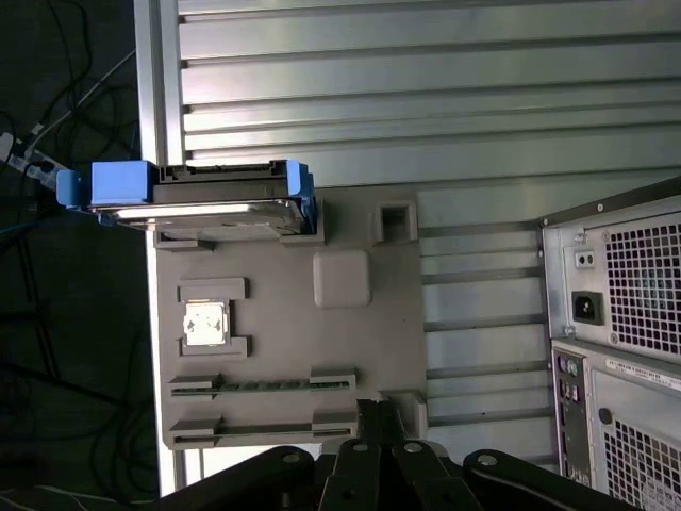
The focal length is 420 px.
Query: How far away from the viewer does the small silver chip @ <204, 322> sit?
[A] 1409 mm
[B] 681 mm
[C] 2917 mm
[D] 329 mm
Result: D
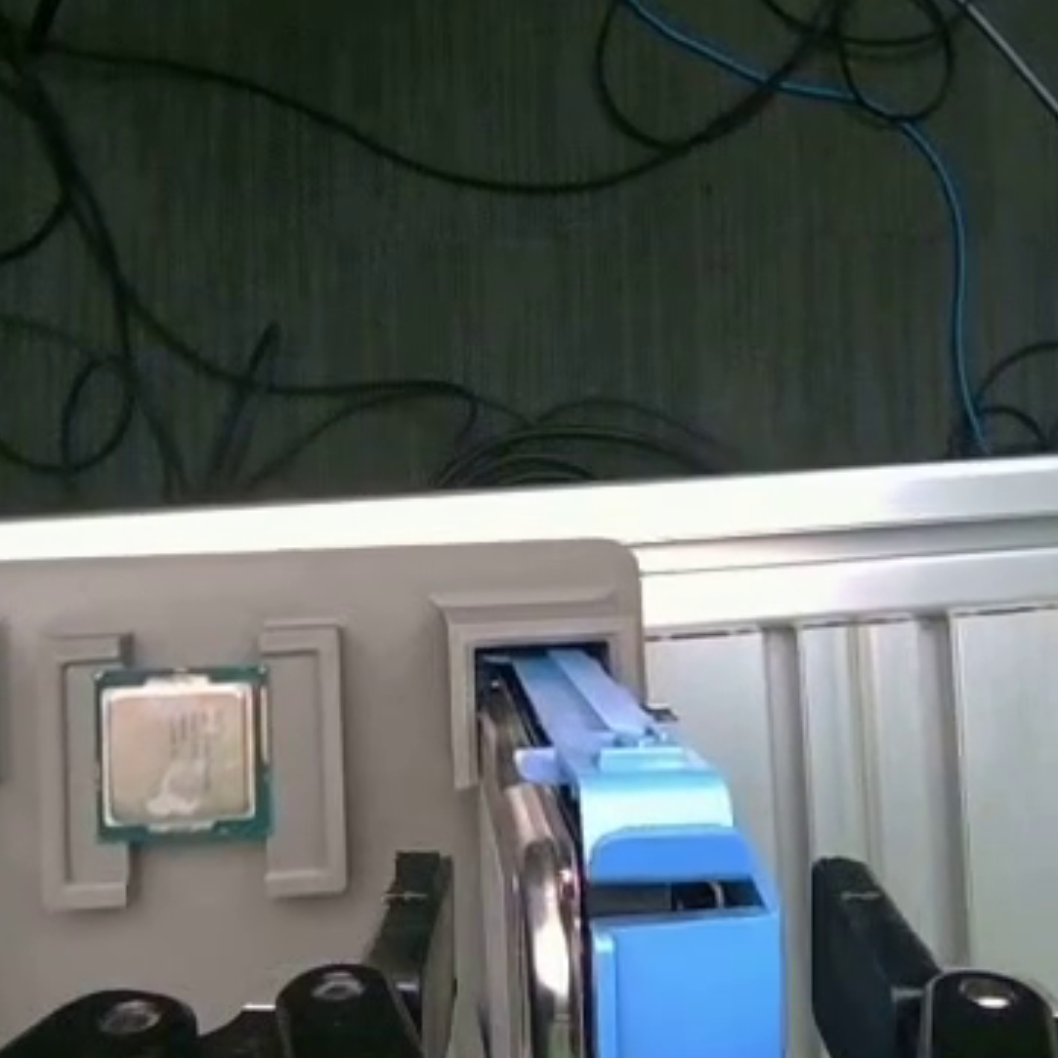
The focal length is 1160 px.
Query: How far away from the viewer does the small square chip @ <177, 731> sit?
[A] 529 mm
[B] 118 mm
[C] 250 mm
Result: C
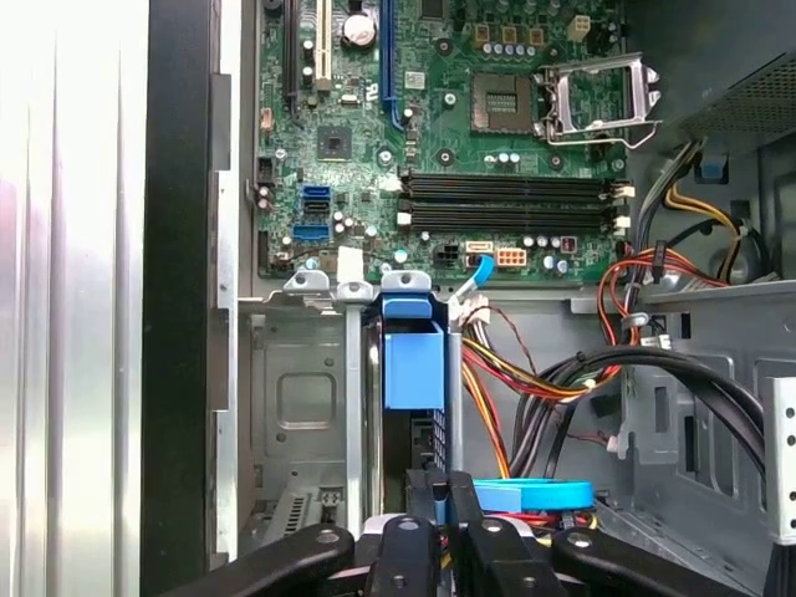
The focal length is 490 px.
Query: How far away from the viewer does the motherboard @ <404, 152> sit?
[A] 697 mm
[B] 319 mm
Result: B
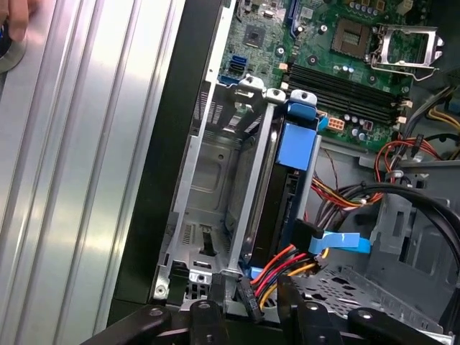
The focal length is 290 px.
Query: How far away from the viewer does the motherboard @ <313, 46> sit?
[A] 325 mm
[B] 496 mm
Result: A
